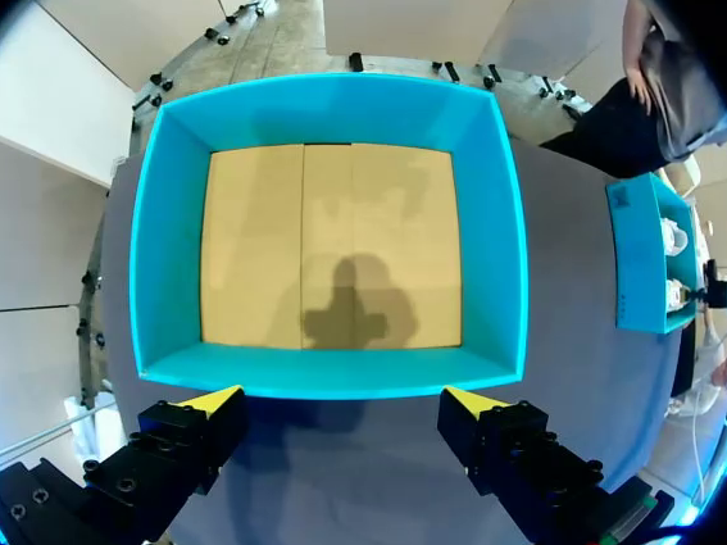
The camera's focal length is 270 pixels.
1. From where the camera stands, is the spot at (x=500, y=364) or the spot at (x=386, y=325) closer?
spot at (x=500, y=364)
2. Give me the depth of the spot at (x=441, y=178). I need it in centimetres.
36
3. Which is nearer in depth, the spot at (x=521, y=148) or the spot at (x=210, y=312)?
spot at (x=210, y=312)
4. what is distance of the spot at (x=177, y=209) to the camera
I need it in centimetres.
27
5. Give me the depth of the spot at (x=372, y=441). I need it in centimetres.
33
